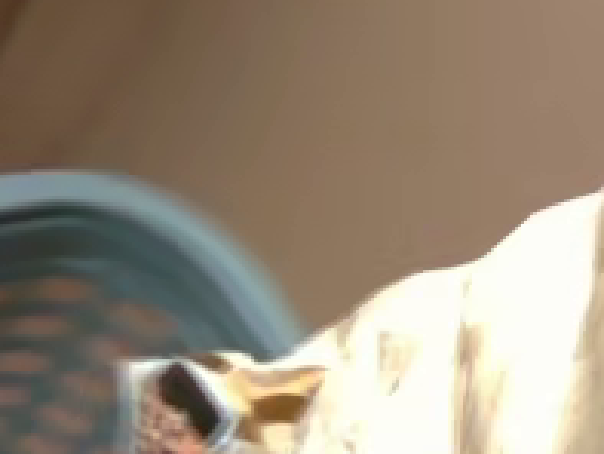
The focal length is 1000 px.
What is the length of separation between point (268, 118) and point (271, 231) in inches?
2.92

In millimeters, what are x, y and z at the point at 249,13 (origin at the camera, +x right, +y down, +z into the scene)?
(-28, -132, 663)

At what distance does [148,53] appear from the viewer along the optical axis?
2.311ft

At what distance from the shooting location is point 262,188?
2.242 ft

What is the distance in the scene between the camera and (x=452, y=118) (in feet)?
1.967

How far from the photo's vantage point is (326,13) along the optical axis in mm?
633

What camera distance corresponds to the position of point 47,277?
17.16 inches

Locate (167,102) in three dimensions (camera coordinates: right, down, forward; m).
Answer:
(-0.085, -0.081, 0.709)

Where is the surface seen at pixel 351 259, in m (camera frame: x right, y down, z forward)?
(0.033, 0.021, 0.656)

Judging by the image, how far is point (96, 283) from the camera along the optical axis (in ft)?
1.455

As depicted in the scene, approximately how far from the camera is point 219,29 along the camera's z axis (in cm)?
67.6

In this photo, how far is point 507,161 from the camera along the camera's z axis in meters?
0.584

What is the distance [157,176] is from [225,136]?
0.211 ft

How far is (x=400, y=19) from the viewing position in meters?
0.607

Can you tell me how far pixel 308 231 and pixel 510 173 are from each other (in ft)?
0.491

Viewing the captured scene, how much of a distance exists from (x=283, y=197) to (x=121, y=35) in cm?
14.4
